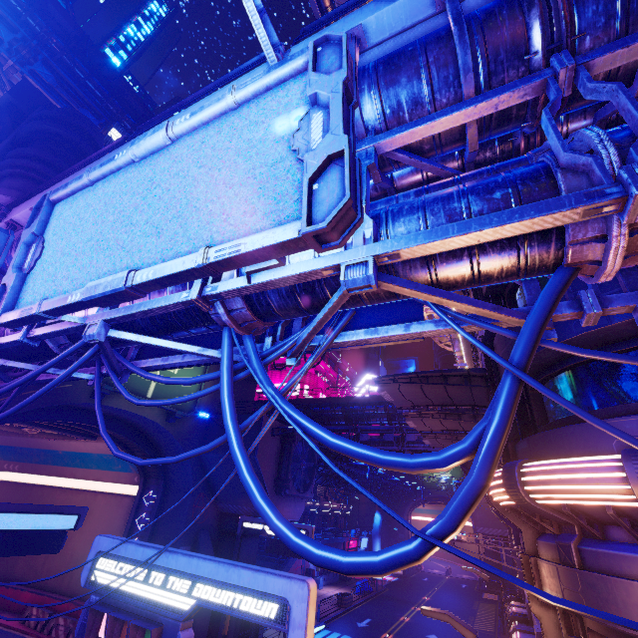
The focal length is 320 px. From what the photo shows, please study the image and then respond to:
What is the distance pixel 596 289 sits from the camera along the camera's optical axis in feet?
13.9

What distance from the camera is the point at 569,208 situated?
286cm

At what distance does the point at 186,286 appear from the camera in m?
5.58

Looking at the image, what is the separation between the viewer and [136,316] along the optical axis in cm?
545

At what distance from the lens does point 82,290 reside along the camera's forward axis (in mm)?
4789

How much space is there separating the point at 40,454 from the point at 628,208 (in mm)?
38144

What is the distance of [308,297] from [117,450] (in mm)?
5270

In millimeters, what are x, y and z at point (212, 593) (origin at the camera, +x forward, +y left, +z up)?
(5391, 1794, -4641)

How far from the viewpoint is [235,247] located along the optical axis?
140 inches

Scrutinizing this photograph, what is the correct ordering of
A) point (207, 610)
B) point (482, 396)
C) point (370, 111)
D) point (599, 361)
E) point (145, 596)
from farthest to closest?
point (207, 610), point (482, 396), point (599, 361), point (145, 596), point (370, 111)

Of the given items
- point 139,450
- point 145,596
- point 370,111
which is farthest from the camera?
point 139,450

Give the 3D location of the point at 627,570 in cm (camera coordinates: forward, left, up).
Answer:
(518, -501, -409)

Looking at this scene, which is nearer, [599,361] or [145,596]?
[145,596]

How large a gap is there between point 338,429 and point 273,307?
3448 cm

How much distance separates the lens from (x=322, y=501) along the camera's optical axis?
174 feet

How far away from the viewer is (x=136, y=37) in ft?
247

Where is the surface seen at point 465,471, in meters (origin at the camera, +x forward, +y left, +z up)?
(30.03, -13.75, -14.31)

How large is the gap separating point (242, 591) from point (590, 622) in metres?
6.50

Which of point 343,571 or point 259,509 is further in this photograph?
point 259,509

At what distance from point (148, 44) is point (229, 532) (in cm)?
10207

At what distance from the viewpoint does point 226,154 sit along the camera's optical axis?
4.55 metres

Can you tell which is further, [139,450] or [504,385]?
[139,450]

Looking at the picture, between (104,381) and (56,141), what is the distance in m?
12.2
